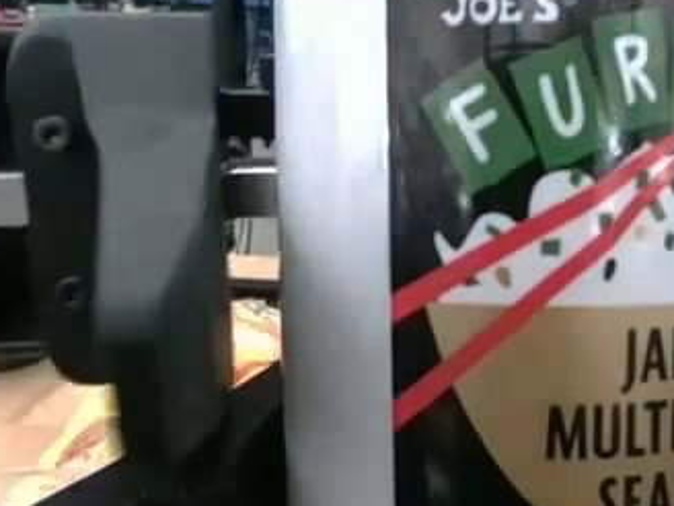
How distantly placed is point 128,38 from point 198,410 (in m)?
0.062

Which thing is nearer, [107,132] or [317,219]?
[317,219]

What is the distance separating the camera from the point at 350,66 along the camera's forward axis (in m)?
0.066

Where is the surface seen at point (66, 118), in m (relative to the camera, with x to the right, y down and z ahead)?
(-0.041, -0.021, 0.110)

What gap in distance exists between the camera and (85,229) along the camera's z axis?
0.379ft

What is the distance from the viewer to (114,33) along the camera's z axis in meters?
0.105

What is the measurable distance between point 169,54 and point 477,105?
59 millimetres

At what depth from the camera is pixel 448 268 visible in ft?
0.201

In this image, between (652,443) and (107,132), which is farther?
(107,132)

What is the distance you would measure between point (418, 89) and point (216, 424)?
4.2 centimetres

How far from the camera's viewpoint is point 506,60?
0.192 ft

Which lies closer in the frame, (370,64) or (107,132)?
(370,64)

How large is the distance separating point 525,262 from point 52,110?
0.271 ft

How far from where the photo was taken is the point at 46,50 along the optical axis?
10.7 cm

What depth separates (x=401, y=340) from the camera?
0.064m

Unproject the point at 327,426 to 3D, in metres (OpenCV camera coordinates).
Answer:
(-0.001, 0.018, 0.070)

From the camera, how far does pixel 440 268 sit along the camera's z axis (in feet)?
0.202

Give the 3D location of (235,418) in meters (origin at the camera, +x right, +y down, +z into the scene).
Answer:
(-0.011, 0.019, 0.080)

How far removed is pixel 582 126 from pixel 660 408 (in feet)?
0.089

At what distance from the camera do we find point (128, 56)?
10.3cm

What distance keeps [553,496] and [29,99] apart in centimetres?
9.6
